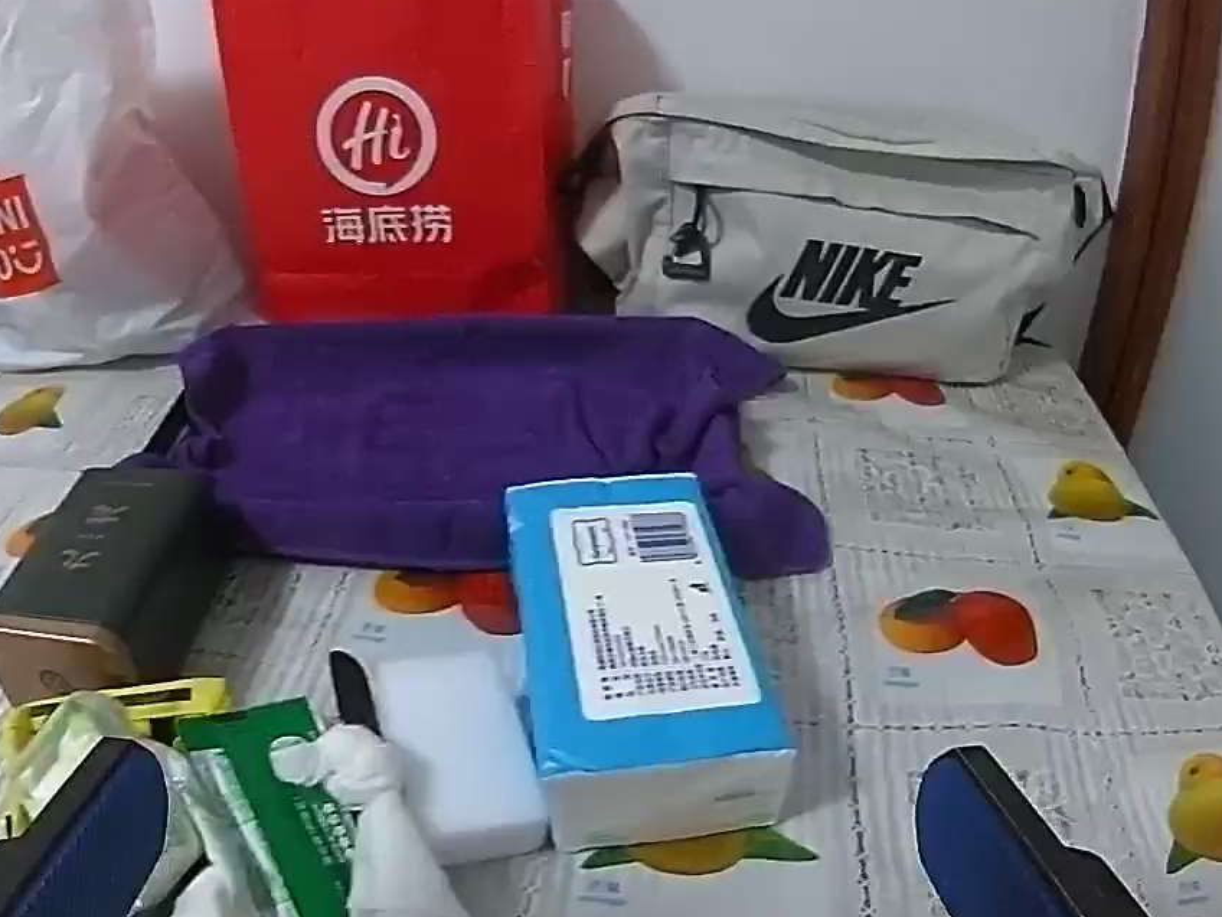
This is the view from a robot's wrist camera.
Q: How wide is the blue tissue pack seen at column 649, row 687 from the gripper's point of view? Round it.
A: 8 centimetres
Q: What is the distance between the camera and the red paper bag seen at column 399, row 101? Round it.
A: 54 centimetres
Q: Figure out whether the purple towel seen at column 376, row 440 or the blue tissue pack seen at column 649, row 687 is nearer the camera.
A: The blue tissue pack
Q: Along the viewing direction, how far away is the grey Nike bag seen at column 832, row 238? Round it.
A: 54 centimetres
